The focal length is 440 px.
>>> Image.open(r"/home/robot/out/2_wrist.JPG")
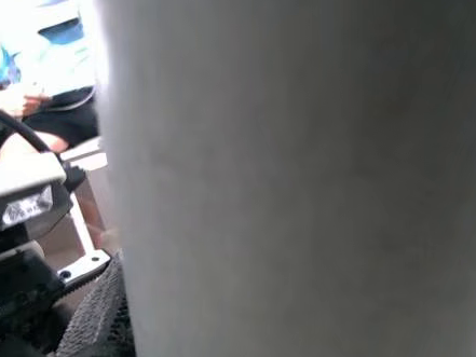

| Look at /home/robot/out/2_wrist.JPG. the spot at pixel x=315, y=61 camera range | 0.041 m. |
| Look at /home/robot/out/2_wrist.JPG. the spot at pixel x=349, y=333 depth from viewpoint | 0.054 m. |
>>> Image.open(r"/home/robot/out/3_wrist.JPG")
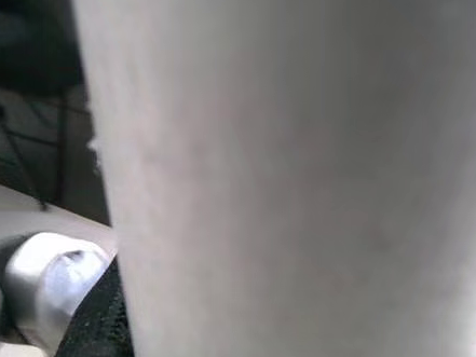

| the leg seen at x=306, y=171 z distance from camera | 0.047 m. |
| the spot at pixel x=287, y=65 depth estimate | 0.043 m. |
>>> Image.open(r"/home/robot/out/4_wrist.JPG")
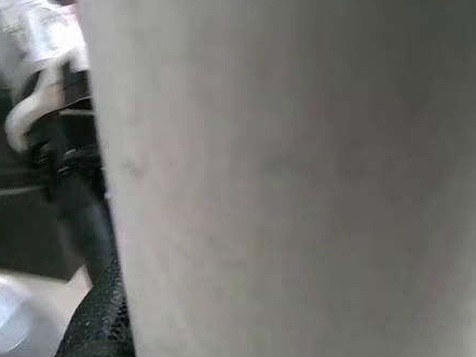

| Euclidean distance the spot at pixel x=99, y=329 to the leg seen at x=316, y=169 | 0.041 m. |
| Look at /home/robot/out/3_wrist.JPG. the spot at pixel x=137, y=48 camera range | 0.047 m. |
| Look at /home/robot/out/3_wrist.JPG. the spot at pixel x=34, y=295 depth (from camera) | 0.279 m. |
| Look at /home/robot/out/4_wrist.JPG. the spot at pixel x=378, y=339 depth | 0.057 m. |
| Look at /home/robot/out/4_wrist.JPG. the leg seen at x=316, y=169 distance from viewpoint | 0.048 m. |
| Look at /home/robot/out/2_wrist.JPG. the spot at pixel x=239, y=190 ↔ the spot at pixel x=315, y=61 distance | 0.016 m. |
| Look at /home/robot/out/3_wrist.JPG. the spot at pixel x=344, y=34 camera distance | 0.041 m. |
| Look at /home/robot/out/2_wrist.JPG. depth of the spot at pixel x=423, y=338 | 0.056 m. |
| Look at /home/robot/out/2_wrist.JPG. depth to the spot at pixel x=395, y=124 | 0.043 m. |
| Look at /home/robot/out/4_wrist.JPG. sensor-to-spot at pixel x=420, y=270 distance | 0.053 m. |
